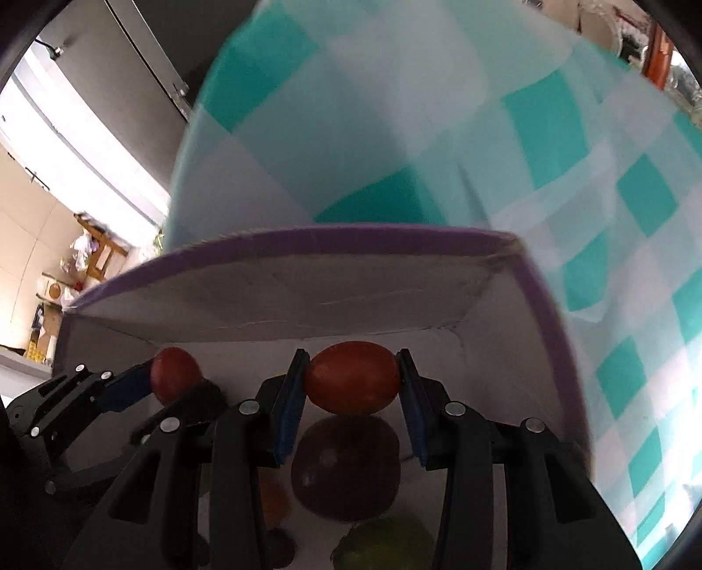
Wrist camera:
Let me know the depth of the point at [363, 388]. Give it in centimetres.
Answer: The camera is 9.5 cm from the point at [363, 388].
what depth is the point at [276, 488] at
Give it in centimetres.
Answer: I'd say 14.4 cm.
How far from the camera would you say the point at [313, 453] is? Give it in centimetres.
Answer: Maybe 12.6 cm.
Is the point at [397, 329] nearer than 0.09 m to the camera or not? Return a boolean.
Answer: false
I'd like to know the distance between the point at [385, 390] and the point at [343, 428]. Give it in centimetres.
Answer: Somewhere around 5.4 cm.
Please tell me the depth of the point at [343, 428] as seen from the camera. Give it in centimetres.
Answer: That's 13.3 cm.
